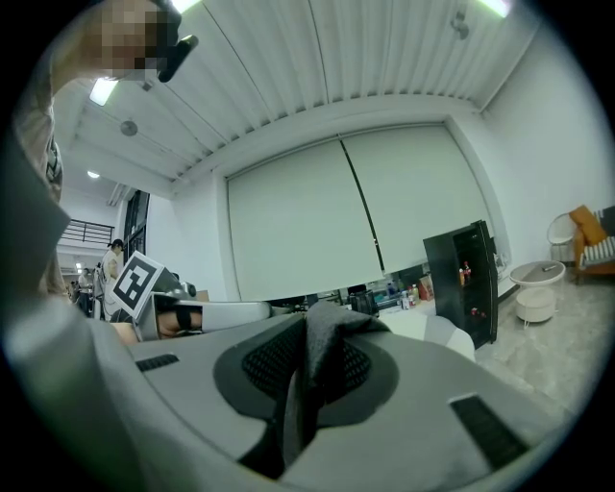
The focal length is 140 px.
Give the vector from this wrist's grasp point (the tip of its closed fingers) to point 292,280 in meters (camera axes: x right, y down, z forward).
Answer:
(-0.157, 0.342, 1.455)

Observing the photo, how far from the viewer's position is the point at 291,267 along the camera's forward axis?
1577 millimetres

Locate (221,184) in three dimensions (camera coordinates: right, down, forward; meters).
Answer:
(-1.230, -0.849, 1.817)

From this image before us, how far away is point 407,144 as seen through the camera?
4.631 ft

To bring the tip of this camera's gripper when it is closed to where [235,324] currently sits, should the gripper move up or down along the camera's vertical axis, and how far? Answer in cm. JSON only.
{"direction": "down", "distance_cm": 2.9}

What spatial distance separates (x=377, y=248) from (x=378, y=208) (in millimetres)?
434

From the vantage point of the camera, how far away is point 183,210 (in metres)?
1.846

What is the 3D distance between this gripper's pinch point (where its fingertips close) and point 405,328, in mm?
1340

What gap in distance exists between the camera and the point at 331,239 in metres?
1.512

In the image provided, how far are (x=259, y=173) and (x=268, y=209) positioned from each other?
57.8 cm

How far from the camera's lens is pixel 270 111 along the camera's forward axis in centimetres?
136.5

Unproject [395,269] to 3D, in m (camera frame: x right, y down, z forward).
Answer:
(0.902, 0.261, 1.347)

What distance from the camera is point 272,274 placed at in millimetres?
1620

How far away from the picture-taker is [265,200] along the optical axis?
5.683ft

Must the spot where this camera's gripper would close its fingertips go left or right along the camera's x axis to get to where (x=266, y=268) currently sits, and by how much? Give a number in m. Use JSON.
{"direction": "left", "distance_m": 0.469}

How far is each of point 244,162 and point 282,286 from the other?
1732mm

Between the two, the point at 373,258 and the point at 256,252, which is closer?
the point at 373,258

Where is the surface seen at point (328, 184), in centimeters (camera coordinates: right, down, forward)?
(23.5, -67.5, 157.5)

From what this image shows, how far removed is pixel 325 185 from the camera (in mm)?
1581

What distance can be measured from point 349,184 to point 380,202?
1.295ft

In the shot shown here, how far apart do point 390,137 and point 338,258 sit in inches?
66.62

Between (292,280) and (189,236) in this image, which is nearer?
(292,280)

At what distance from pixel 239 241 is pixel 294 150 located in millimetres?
1387

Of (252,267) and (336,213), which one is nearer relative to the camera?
(336,213)

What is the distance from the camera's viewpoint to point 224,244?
168.0 cm
